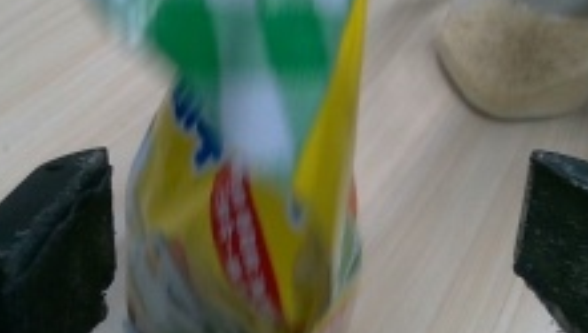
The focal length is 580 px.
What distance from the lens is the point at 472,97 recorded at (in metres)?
0.301

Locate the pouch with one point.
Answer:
(254,150)

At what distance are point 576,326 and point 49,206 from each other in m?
0.078

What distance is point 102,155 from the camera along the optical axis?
3.65 inches

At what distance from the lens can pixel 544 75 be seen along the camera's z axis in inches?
10.94

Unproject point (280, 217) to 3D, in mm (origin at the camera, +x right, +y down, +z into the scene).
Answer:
(-3, 10, 113)

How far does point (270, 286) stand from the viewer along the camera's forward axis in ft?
0.396

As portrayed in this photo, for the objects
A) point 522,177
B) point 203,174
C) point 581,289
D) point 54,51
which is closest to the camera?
point 581,289

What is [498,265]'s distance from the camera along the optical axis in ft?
0.812

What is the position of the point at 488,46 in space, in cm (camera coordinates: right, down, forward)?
(9.4, -5.8, 28.4)

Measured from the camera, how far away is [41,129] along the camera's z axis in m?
0.266

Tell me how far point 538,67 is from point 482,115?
39 millimetres

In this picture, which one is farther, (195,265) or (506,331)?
(506,331)

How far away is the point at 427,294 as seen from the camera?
0.772 ft

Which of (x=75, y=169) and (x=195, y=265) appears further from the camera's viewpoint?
(x=195, y=265)

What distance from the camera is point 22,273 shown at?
2.61 inches

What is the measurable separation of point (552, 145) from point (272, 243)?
226 mm

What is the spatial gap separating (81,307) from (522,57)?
0.246 m
